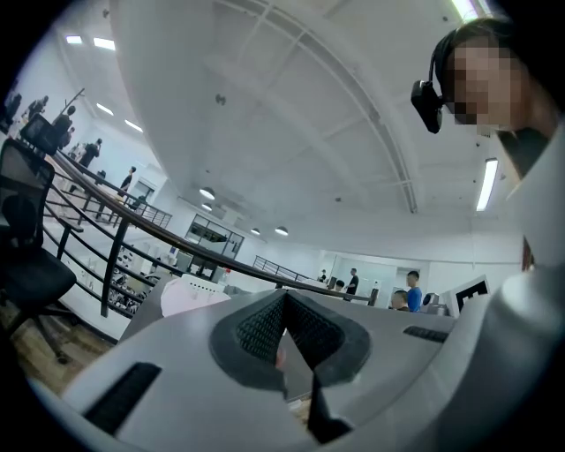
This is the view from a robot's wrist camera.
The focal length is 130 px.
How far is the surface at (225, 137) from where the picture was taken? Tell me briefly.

3.09 meters.

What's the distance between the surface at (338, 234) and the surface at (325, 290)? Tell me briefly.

Looks like 3.16 meters.

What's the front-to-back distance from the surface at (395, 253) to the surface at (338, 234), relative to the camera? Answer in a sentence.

The surface at (338, 234) is 1.55 meters farther back.

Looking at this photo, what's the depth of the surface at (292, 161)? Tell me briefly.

Roughly 3.31 meters.

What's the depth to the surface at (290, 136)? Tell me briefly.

Maybe 2.67 meters.

